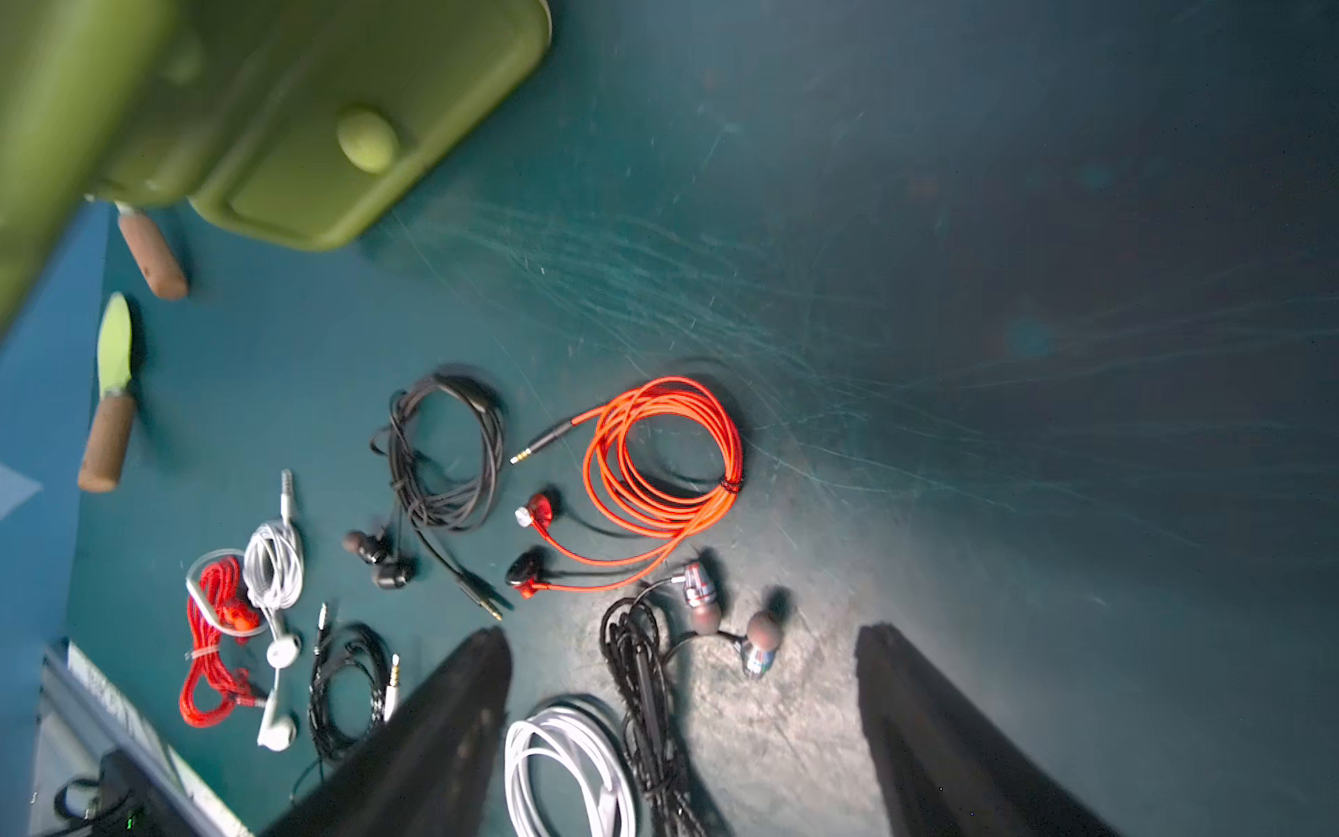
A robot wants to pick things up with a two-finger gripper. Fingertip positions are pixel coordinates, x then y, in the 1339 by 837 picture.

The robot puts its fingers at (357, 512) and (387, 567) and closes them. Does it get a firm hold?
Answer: No

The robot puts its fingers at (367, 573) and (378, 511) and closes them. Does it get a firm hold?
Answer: Yes

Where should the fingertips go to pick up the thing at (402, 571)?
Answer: [[344, 522], [432, 606]]

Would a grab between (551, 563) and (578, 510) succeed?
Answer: Yes

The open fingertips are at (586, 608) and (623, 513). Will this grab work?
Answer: No

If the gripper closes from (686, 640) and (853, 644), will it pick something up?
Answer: No

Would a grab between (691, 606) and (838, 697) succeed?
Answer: No

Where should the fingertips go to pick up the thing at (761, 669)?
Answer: [[716, 710], [811, 565]]

